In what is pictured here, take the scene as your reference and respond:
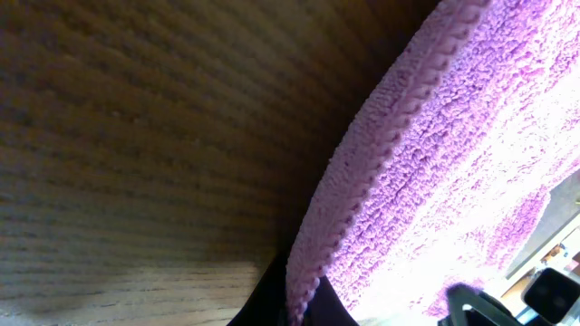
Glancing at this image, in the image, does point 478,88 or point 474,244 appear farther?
point 474,244

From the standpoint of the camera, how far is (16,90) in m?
0.038

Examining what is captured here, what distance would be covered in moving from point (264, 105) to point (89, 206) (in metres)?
0.037

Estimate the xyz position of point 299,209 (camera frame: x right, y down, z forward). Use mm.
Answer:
(2, 14, 87)

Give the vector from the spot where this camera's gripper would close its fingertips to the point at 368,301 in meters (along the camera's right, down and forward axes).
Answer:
(0.039, 0.035, 0.050)

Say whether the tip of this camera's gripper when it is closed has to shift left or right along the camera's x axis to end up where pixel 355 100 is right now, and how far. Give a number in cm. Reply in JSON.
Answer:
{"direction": "right", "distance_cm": 1.7}

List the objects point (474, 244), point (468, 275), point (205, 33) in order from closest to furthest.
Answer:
point (205, 33), point (474, 244), point (468, 275)

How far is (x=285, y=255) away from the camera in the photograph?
91 mm

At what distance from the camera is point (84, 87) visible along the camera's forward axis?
0.041 meters

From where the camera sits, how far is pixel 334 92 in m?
0.067

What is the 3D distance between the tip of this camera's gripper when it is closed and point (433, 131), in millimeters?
66

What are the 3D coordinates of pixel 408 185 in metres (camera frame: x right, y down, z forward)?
(0.043, 0.008, 0.110)

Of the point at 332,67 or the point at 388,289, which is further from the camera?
the point at 388,289

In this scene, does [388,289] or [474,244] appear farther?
[474,244]

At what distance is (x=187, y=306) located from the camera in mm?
86

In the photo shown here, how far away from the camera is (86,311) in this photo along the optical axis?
66 millimetres

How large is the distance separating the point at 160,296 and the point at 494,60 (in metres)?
0.119

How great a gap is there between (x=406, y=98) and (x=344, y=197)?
1.01 inches

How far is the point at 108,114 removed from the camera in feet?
0.148

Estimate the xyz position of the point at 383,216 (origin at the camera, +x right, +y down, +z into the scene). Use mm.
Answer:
(35, 20, 112)

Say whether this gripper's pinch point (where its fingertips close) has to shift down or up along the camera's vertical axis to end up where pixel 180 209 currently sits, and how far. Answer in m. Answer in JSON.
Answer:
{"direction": "up", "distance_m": 0.024}

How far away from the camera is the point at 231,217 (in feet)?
0.242

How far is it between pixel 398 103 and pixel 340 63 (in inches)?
0.59

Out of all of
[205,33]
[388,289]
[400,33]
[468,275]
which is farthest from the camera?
[468,275]

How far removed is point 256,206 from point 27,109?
0.049 meters

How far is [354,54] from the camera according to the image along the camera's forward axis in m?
0.063

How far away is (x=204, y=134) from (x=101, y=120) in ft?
0.055
